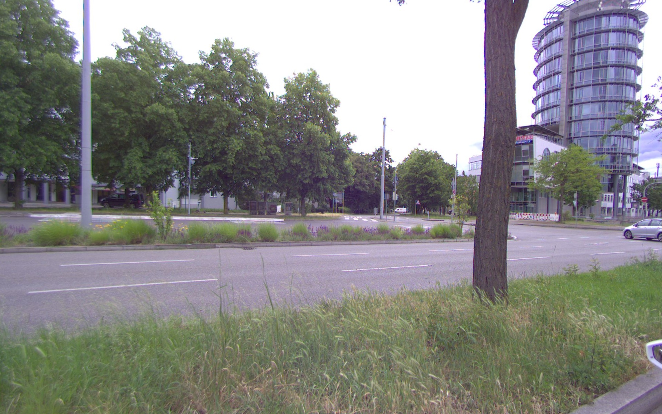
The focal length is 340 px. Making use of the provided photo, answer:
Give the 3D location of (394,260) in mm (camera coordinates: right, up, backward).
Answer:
(1821, -1455, -10083)

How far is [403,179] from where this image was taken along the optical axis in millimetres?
64520

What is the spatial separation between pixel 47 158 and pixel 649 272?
31.5 meters

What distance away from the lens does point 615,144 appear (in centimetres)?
7232

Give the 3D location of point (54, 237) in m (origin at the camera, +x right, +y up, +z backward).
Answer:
(-9.05, -0.87, -11.01)

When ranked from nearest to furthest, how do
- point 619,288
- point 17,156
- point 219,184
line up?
point 619,288 → point 17,156 → point 219,184

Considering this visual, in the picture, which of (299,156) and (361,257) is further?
(299,156)

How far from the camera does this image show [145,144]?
1093 inches

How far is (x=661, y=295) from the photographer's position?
552 cm

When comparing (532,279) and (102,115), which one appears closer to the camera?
(532,279)

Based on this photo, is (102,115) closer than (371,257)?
No

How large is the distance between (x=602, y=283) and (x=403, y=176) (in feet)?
187

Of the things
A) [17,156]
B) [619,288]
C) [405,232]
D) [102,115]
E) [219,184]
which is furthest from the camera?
[219,184]

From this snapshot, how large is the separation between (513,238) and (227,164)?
23071mm

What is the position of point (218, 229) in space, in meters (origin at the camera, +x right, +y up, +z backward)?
(-4.53, -0.75, -13.42)

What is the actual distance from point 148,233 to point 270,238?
15.0 ft

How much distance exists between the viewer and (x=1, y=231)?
10638 millimetres

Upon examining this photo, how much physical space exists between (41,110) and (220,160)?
12847 millimetres

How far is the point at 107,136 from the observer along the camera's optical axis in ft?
88.8

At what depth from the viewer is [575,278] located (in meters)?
6.55

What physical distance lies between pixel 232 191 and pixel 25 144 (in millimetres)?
14941

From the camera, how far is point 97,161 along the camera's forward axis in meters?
29.6

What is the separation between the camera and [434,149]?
2839 inches
